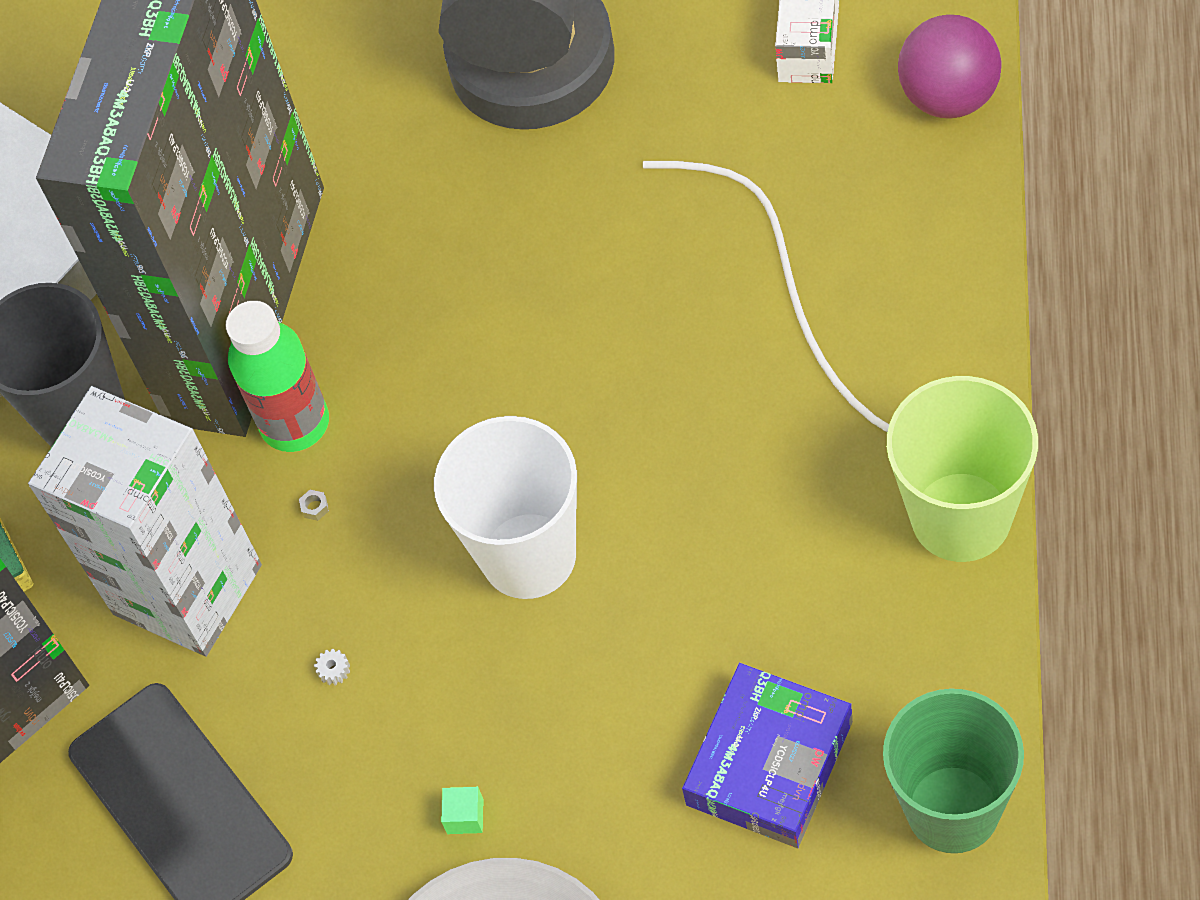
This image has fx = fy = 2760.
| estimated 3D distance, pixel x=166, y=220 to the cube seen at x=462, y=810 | 38 centimeters |
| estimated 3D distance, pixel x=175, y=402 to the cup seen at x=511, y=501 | 23 centimeters |
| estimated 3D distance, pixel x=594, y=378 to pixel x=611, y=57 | 24 centimeters |
